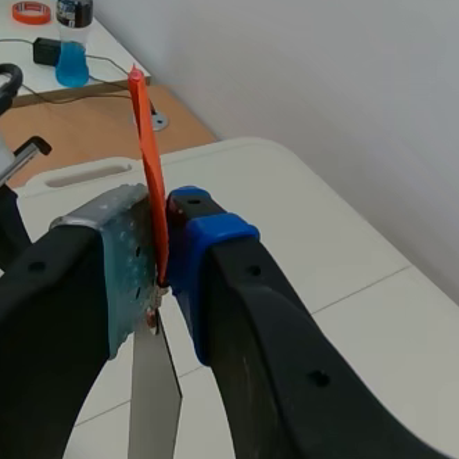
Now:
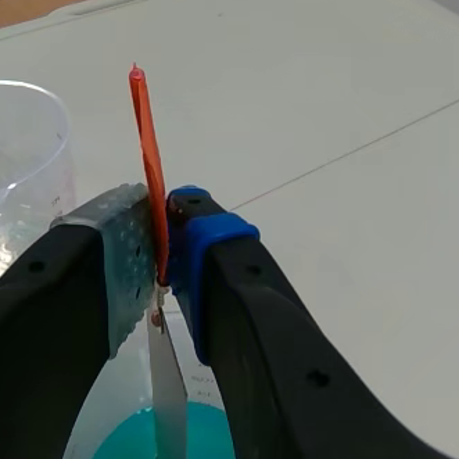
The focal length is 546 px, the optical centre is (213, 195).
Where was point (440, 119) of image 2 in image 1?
[332, 313]
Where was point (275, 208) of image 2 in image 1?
[194, 387]
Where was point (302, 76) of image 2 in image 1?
hidden
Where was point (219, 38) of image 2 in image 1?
hidden
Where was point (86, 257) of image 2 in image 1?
on the gripper
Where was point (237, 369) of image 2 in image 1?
on the gripper
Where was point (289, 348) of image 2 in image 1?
on the gripper
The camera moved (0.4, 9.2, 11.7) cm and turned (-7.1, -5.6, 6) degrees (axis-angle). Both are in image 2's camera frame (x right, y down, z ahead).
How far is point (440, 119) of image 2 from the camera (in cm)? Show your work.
Same point in image 1: (332, 313)
Lens distortion: small
Corrected for the turn = (332, 313) rotated by (7.1, 5.6, -6) degrees = (395, 230)
Parallax in y = 230 − 119 = 111 px
Pixels from centre = 230 − 195 = 35 px
Depth = (focal length × move down − pixels from centre × move ahead) / parallax = (546 × 9.2 − 35 × 11.7) / 111 = (5023.2 − 409.5) / 111 = 4613.7 / 111 = 41.6 cm
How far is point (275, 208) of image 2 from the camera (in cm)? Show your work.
Same point in image 1: (194, 387)
Lens distortion: small
Corrected for the turn = (194, 387) rotated by (7.1, 5.6, -6) degrees = (263, 312)
Parallax in y = 312 − 208 = 104 px
Pixels from centre = 312 − 195 = 117 px
Depth = (focal length × move down − pixels from centre × move ahead) / parallax = (546 × 9.2 − 117 × 11.7) / 104 = (5023.2 − 1368.9) / 104 = 3654.3 / 104 = 35.1 cm
